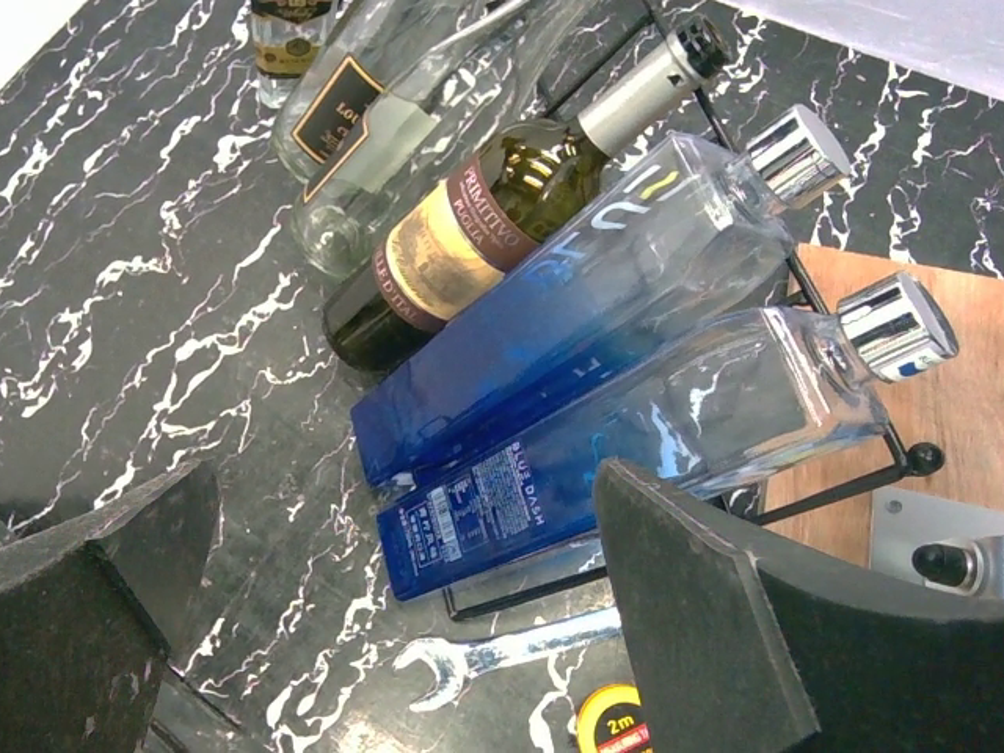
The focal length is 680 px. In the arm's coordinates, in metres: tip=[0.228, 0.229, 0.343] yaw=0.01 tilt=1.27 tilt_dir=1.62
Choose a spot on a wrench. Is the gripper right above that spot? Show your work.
Wrench: pixel (460, 662)
Going straight down, the gripper lands at: (471, 599)
Error right in the picture ≈ -0.009 m
Error up in the picture ≈ -0.039 m
Picture right, in the arm's axes = (cos(yaw), sin(yaw)) = (cos(0.01), sin(0.01)) = (1.000, 0.010)
Picture up, in the arm's axes = (-sin(yaw), cos(yaw)) = (-0.010, 1.000)
Move = error right * picture right + error up * picture up = -0.009 * (1.000, 0.010) + (-0.039) * (-0.010, 1.000) = (-0.009, -0.039) m
New position = tip + move = (0.228, 0.229) + (-0.009, -0.039) = (0.219, 0.190) m
Distance to move = sqrt((-0.009)^2 + (-0.039)^2) = 0.040 m
Lined up (within 0.02 m)? 0.040 >= 0.02, so no
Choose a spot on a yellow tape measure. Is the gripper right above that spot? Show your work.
Yellow tape measure: pixel (600, 717)
Going straight down, the gripper lands at: (471, 599)
Error right in the picture ≈ 0.073 m
Error up in the picture ≈ -0.071 m
Picture right, in the arm's axes = (cos(yaw), sin(yaw)) = (cos(0.01), sin(0.01)) = (1.000, 0.010)
Picture up, in the arm's axes = (-sin(yaw), cos(yaw)) = (-0.010, 1.000)
Move = error right * picture right + error up * picture up = 0.073 * (1.000, 0.010) + (-0.071) * (-0.010, 1.000) = (0.074, -0.070) m
New position = tip + move = (0.228, 0.229) + (0.074, -0.070) = (0.302, 0.159) m
Distance to move = sqrt(0.074^2 + (-0.070)^2) = 0.102 m
Lined up (within 0.02 m)? 0.102 >= 0.02, so no
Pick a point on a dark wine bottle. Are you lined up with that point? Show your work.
Dark wine bottle: pixel (512, 195)
Going straight down, the gripper lands at: (471, 599)
Error right in the picture ≈ 0.038 m
Error up in the picture ≈ 0.194 m
Picture right, in the arm's axes = (cos(yaw), sin(yaw)) = (cos(0.01), sin(0.01)) = (1.000, 0.010)
Picture up, in the arm's axes = (-sin(yaw), cos(yaw)) = (-0.010, 1.000)
Move = error right * picture right + error up * picture up = 0.038 * (1.000, 0.010) + 0.194 * (-0.010, 1.000) = (0.036, 0.194) m
New position = tip + move = (0.228, 0.229) + (0.036, 0.194) = (0.264, 0.423) m
Distance to move = sqrt(0.036^2 + 0.194^2) = 0.197 m
Lined up (within 0.02 m)? 0.197 >= 0.02, so no
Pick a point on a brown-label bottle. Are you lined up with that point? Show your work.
Brown-label bottle: pixel (455, 243)
Going straight down, the gripper lands at: (471, 599)
Error right in the picture ≈ 0.006 m, ignoring height (the point only appears left of the landing spot because of the viewpoint)
Error up in the picture ≈ 0.180 m
Picture right, in the arm's axes = (cos(yaw), sin(yaw)) = (cos(0.01), sin(0.01)) = (1.000, 0.010)
Picture up, in the arm's axes = (-sin(yaw), cos(yaw)) = (-0.010, 1.000)
Move = error right * picture right + error up * picture up = 0.006 * (1.000, 0.010) + 0.180 * (-0.010, 1.000) = (0.004, 0.180) m
New position = tip + move = (0.228, 0.229) + (0.004, 0.180) = (0.232, 0.409) m
Distance to move = sqrt(0.004^2 + 0.180^2) = 0.180 m
Lined up (within 0.02 m)? 0.180 >= 0.02, so no
